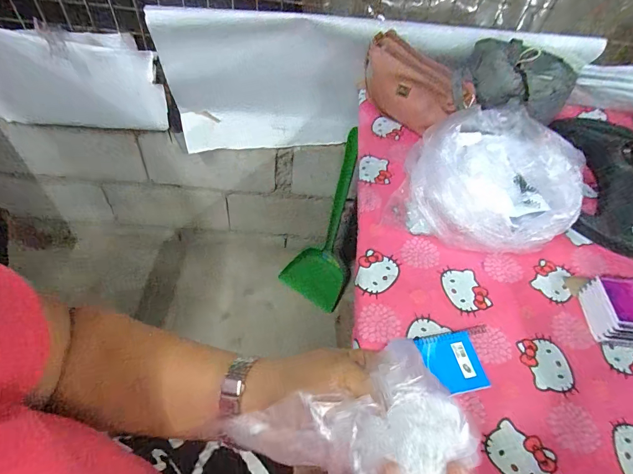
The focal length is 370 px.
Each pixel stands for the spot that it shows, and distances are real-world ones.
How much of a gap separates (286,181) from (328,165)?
152 mm

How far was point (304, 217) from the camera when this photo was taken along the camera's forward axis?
52.47 inches

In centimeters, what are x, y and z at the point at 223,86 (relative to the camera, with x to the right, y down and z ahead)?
(-23.5, -38.1, 94.3)

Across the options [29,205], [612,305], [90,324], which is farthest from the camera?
[29,205]

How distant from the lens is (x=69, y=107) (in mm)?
976

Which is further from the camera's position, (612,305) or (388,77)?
(388,77)

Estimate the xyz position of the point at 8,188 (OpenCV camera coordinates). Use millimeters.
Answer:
(-977, -154, 1185)

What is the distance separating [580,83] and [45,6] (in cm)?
123.8

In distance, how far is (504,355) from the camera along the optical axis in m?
0.561

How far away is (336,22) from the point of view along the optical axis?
0.829 metres

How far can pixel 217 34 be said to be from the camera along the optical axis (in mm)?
815

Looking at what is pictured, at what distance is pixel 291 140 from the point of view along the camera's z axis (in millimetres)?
1076

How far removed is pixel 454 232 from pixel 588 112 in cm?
66.2

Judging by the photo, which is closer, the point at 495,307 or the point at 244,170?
the point at 495,307

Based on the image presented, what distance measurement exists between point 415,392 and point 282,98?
90.4 centimetres

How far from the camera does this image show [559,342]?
22.95 inches

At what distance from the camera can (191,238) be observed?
138.8cm

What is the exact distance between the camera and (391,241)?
2.183 feet

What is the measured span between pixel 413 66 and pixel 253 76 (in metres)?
0.392

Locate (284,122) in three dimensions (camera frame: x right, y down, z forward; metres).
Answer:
(-0.089, -0.318, 1.039)

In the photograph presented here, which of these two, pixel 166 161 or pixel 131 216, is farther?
pixel 131 216

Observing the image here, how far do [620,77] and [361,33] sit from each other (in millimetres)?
620

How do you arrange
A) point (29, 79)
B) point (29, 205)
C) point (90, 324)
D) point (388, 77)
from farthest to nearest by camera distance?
point (29, 205), point (29, 79), point (388, 77), point (90, 324)
